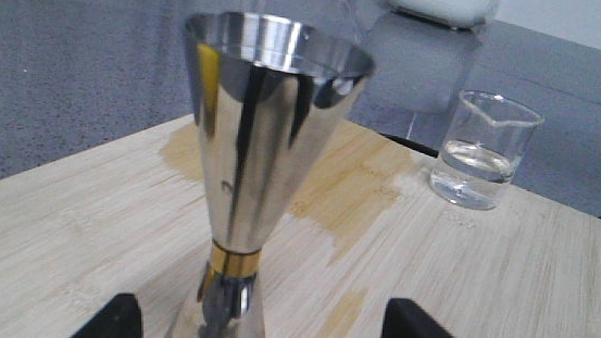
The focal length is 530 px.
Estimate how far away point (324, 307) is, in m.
0.224
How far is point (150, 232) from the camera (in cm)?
24.7
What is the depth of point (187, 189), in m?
0.286
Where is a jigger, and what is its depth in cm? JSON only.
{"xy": [276, 83], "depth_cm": 11.2}
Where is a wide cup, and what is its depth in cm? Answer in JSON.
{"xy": [493, 126], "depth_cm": 30.7}
